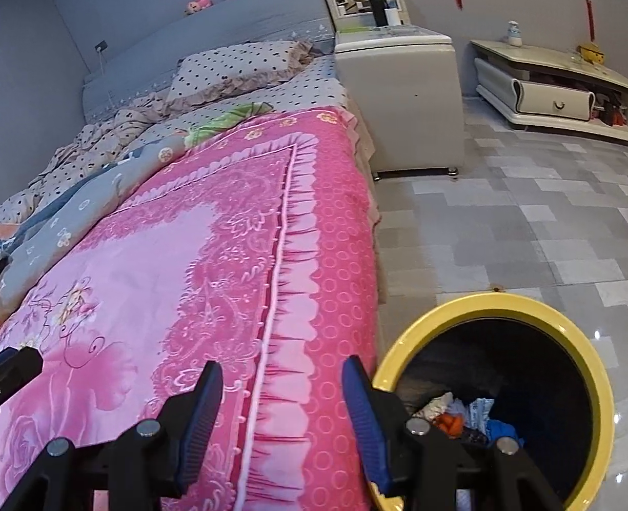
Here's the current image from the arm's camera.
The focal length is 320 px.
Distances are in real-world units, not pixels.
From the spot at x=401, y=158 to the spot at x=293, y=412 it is 1.210 metres.
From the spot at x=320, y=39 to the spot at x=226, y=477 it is 1.954 metres.
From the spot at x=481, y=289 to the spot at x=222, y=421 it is 0.843 metres.
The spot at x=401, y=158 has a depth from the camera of 1.242 metres.
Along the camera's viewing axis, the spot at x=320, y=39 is 1.517 metres out.
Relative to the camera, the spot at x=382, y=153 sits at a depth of 1.239 metres.
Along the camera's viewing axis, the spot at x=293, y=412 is 0.222 metres out.
